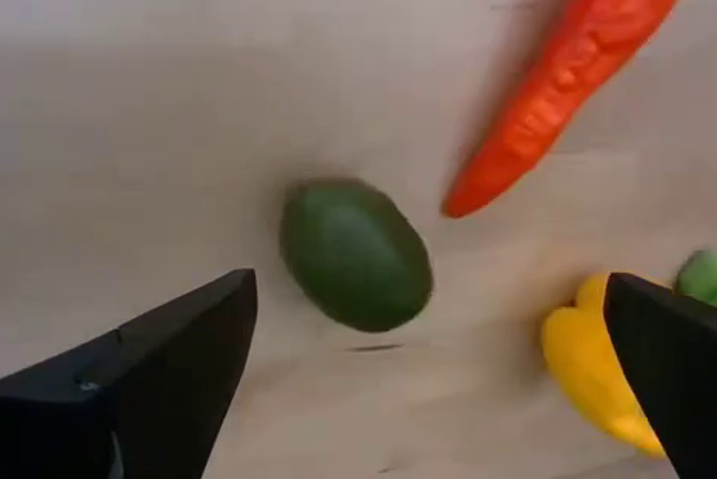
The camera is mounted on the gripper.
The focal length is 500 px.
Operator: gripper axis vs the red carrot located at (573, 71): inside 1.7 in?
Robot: No
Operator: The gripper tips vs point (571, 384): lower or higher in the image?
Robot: Higher
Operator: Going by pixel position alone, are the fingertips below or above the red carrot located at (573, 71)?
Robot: Below
